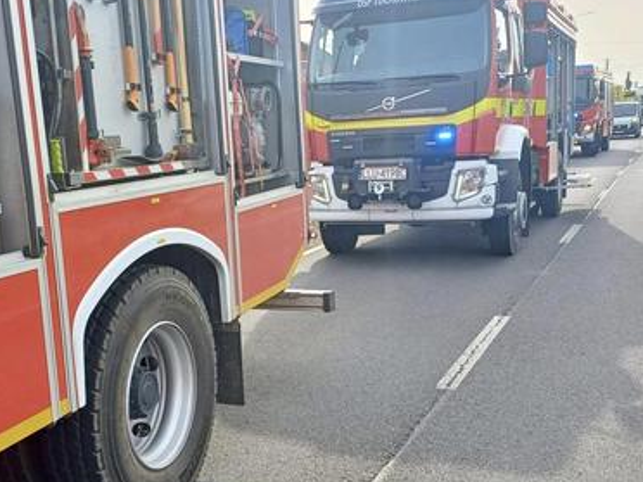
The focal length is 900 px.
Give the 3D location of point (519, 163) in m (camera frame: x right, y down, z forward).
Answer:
(2.32, -0.91, 10.91)

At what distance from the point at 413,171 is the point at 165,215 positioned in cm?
674

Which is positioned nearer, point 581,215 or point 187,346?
point 187,346

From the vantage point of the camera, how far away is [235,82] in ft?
15.3

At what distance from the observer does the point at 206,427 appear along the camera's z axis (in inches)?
166

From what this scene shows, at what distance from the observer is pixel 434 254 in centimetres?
1124

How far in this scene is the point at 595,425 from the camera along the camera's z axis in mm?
5028

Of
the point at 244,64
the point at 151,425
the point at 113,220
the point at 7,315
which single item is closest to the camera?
the point at 7,315

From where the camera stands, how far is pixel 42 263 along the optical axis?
2.95 metres

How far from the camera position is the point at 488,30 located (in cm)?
994

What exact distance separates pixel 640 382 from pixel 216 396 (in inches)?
112

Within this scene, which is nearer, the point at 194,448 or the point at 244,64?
the point at 194,448

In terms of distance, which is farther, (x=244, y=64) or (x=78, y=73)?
(x=244, y=64)

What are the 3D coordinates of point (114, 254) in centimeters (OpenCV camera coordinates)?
(-78, 5, 338)

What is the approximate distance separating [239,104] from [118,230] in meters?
1.54

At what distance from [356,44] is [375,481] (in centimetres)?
704

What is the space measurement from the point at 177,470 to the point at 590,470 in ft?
6.52

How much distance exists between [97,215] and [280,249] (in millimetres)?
1947

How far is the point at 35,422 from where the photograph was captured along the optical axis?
2951 millimetres

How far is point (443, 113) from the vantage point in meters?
9.94

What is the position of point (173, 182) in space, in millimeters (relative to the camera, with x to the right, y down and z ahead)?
(-632, -250, 3843)

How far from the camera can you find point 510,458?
14.9ft

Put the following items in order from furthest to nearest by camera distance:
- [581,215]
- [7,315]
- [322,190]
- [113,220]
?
1. [581,215]
2. [322,190]
3. [113,220]
4. [7,315]
